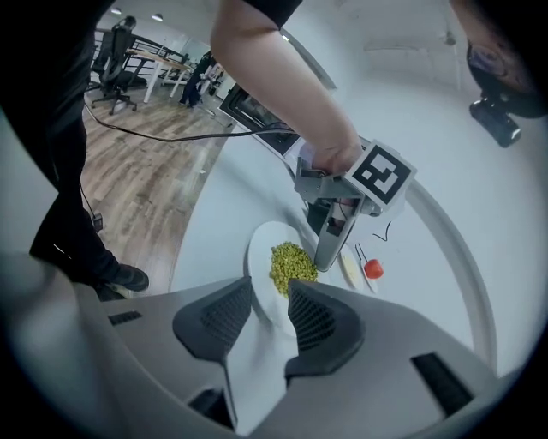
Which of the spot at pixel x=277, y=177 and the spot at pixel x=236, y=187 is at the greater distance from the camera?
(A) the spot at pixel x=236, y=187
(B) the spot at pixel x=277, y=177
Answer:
(B) the spot at pixel x=277, y=177
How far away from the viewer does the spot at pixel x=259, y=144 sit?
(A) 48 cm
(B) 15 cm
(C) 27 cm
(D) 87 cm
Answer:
(A) 48 cm
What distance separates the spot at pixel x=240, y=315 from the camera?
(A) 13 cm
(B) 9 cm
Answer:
(B) 9 cm
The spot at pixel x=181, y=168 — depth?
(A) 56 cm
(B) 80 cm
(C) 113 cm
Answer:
(C) 113 cm
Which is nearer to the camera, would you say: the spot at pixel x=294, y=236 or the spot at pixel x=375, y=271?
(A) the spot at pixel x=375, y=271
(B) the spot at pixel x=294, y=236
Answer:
(B) the spot at pixel x=294, y=236
